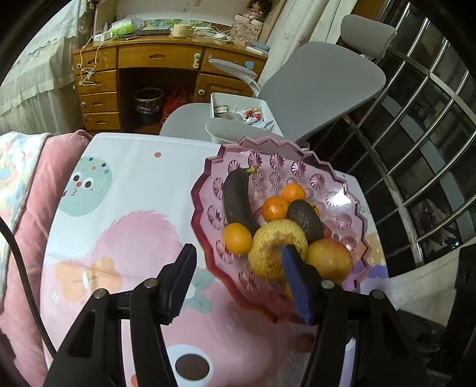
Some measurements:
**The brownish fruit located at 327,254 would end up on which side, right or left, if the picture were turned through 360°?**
Right

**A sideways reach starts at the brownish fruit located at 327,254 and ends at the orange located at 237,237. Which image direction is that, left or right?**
Left

